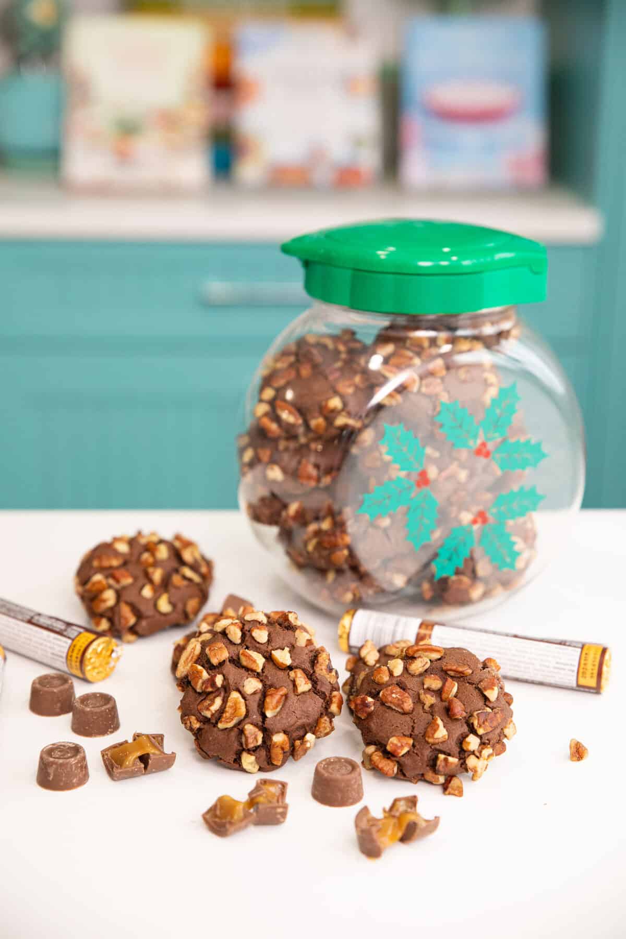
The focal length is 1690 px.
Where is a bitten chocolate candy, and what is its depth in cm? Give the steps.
Position in the image: (249, 809)
Edges: (205, 825), (286, 795)
Apparent span = sqrt((286 - 205)^2 + (825 - 795)^2) = 86 px
True span: about 3.4 cm
Distance from the camera = focal length * true span / apparent span = 1690 * 3.4 / 86 = 66.8 cm
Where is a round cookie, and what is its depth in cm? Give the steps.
Position in the image: (428, 711)
Edges: (347, 679), (505, 743)
Apparent span = sqrt((505 - 347)^2 + (743 - 679)^2) = 170 px
True span: about 7.1 cm
Distance from the camera = focal length * true span / apparent span = 1690 * 7.1 / 170 = 70.6 cm
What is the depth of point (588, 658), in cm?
77.0
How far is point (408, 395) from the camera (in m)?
0.783
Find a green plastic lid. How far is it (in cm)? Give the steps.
Position in the image: (420, 266)
Edges: (281, 249), (546, 269)
Apparent span = sqrt((546 - 281)^2 + (269 - 249)^2) = 266 px
True span: about 12.4 cm
Distance from the camera = focal length * true span / apparent span = 1690 * 12.4 / 266 = 78.8 cm
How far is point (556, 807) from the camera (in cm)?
69.5
